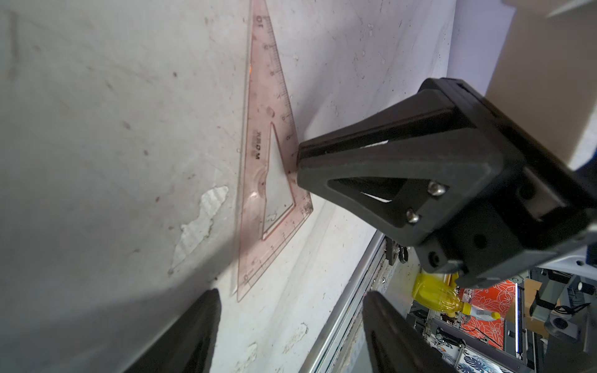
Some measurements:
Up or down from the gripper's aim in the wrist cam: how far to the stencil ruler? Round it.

2 cm up

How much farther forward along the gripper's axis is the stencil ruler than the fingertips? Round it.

4 cm

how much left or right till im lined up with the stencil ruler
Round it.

1 cm to the left

